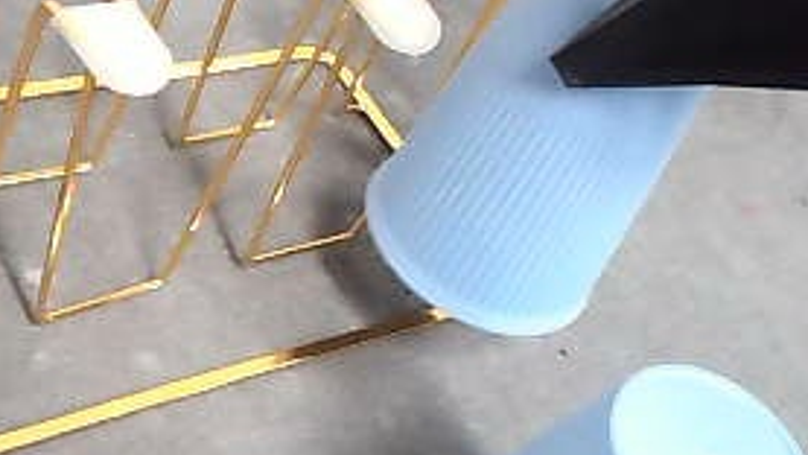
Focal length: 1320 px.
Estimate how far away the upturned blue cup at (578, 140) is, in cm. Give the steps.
True size: about 6.8 cm
Edge pixels: (467, 56), (650, 195)
Size in pixels = sqrt((650 - 467)^2 + (195 - 56)^2) = 230 px
Distance from the camera = focal length * true size / size in pixels = 1320 * 6.8 / 230 = 39.0 cm
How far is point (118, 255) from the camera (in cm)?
43.7
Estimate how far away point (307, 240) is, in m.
0.47
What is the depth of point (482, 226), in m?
0.39
